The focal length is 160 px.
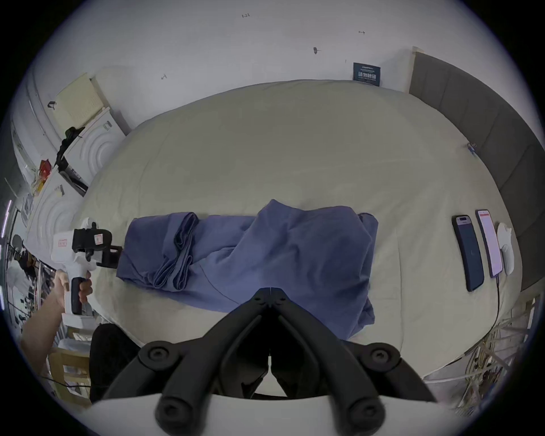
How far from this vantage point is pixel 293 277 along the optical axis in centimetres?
14.8

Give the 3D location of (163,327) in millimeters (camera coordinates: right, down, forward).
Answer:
(-170, 170, 175)

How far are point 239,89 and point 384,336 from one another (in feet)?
3.622

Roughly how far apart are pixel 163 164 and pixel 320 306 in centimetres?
50.6

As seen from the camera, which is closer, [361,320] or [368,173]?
[361,320]

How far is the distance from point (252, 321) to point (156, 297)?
239mm

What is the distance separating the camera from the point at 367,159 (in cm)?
27.3

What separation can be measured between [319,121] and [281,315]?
439 millimetres

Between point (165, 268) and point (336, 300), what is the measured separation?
0.221m

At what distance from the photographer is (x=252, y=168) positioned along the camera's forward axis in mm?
306

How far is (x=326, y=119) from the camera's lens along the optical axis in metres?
0.368

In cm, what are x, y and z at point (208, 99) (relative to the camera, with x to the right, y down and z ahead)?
(-37.4, -69.4, 72.8)

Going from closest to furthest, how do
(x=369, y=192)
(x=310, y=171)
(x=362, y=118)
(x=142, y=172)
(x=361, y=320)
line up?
1. (x=361, y=320)
2. (x=369, y=192)
3. (x=310, y=171)
4. (x=362, y=118)
5. (x=142, y=172)

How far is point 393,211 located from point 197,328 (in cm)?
34.2

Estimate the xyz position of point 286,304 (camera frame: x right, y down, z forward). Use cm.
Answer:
(0.8, 4.7, 8.1)

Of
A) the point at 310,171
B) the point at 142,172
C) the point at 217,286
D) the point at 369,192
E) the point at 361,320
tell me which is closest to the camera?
the point at 361,320

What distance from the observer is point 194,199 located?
29.1 cm

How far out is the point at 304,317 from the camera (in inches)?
2.67

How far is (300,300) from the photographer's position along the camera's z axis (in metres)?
0.140

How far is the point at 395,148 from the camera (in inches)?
10.97

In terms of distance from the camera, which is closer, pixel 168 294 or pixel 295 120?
pixel 168 294

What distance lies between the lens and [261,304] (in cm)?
8.2

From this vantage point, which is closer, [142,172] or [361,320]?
[361,320]
